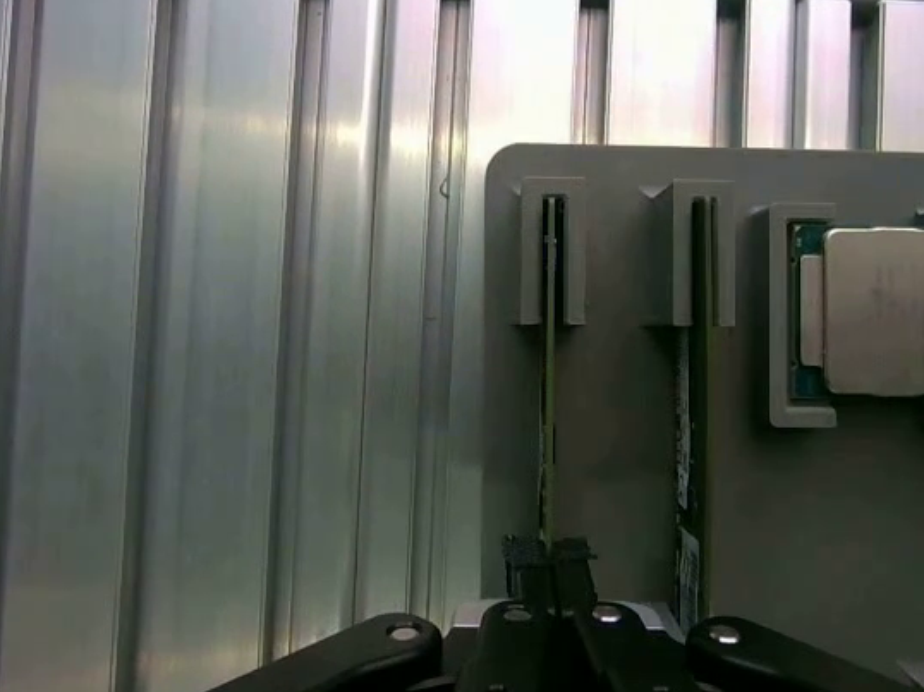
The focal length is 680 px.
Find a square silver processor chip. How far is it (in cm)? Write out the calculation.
Position in the image: (895, 280)
Opposite edges: (896, 229), (896, 395)
Size in pixels = 395 − 229 = 166 px
Real size ≈ 4.3 cm
Distance from the camera = focal length × real size / size in pixels = 680 × 4.3 / 166 = 17.6 cm
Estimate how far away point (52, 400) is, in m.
0.184
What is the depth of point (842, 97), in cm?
19.5
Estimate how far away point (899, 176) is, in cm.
18.8
